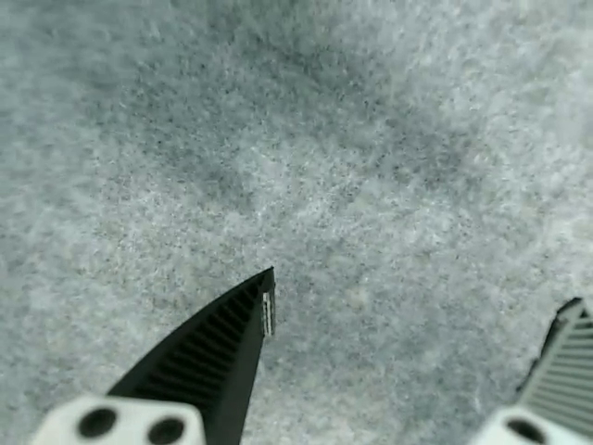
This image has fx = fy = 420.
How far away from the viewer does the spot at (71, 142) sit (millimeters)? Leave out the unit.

134

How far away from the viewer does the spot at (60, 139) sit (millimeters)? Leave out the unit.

133

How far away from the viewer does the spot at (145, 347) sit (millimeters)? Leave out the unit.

153

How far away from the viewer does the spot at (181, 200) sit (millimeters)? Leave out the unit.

139

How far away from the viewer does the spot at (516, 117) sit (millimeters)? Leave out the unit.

133

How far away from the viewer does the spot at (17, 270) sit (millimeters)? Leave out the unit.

145

